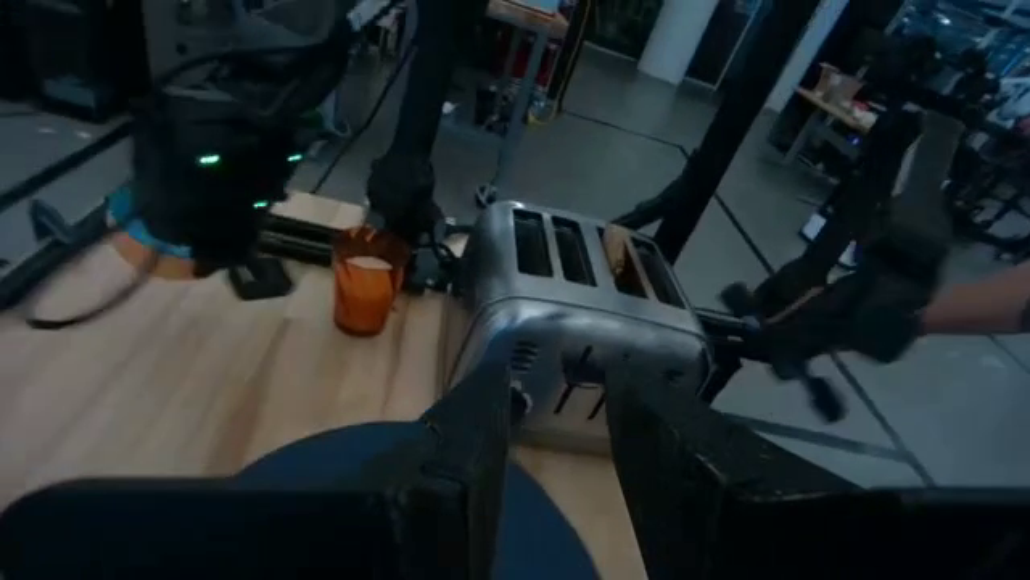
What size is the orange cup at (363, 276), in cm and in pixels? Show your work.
Actual size ≈ 13.3 cm
Endpoints: (348, 333), (376, 232)
Size in the image = √((376 − 348)² + (333 − 232)²) = 105 px
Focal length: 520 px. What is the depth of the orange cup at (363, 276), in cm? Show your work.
Depth = focal length × actual size ÷ size in the image = 520 × 13.3 ÷ 105 = 65.9 cm
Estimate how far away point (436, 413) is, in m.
0.079
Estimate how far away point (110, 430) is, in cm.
46.2
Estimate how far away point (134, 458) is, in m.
0.450
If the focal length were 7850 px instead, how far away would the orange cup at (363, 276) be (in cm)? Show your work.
Depth = focal length × actual size ÷ size in the image = 7850 × 13.3 ÷ 105 = 994.3 cm
